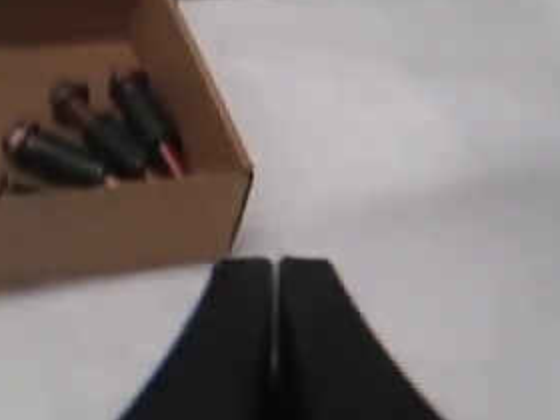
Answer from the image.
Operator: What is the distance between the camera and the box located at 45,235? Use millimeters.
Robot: About 378 mm
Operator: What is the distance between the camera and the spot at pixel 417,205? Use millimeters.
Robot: About 482 mm
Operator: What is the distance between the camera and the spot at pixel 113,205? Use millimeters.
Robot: About 380 mm
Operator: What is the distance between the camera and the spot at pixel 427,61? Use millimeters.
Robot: About 571 mm
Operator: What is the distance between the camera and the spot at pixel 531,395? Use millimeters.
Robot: About 420 mm
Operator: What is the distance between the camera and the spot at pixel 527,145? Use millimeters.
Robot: About 538 mm
